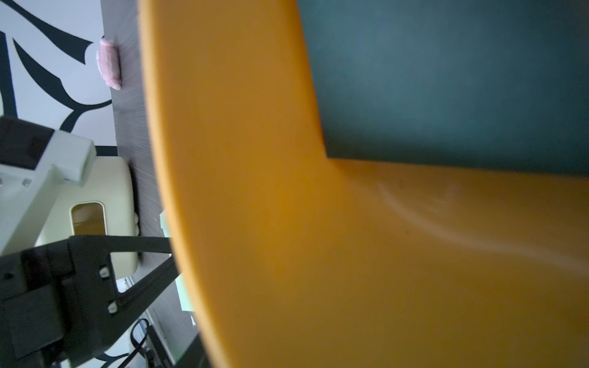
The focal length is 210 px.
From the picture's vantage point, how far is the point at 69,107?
40.2 centimetres

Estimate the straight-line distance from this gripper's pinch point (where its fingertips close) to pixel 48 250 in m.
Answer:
0.138

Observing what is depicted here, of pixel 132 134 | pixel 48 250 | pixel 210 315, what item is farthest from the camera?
pixel 132 134

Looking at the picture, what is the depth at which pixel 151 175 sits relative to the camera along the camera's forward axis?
274 mm

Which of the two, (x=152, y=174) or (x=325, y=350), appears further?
(x=152, y=174)

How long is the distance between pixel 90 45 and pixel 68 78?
0.072m

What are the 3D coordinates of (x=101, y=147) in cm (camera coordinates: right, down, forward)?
(-39.0, -7.4, 43.5)

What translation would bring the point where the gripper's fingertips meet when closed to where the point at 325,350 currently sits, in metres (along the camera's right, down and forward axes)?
(0.007, -0.019, -0.053)

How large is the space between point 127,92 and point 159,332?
1.183ft

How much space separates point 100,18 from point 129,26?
0.751ft

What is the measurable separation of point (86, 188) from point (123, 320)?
26.1cm

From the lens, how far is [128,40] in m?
0.279

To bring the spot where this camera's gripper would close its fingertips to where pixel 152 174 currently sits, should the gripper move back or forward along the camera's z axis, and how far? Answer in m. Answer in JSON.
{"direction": "forward", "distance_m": 0.172}

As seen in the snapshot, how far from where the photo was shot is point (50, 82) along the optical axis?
38.1 cm

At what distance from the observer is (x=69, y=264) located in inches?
4.68

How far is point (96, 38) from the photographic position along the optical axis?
40.4 cm

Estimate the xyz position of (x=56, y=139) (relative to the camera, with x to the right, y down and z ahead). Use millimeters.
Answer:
(-153, -28, 137)

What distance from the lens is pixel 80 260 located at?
12.1 centimetres

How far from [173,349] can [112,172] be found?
265mm

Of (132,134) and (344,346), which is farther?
(132,134)

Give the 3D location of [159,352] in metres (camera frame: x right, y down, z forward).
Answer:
(-0.196, 0.242, 0.319)

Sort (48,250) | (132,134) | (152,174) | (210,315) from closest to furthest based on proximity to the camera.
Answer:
(210,315), (48,250), (152,174), (132,134)

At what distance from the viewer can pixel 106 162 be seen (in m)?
0.330

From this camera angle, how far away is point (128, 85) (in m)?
0.305

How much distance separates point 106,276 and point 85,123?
0.450 m

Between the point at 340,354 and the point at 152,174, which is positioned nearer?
the point at 340,354
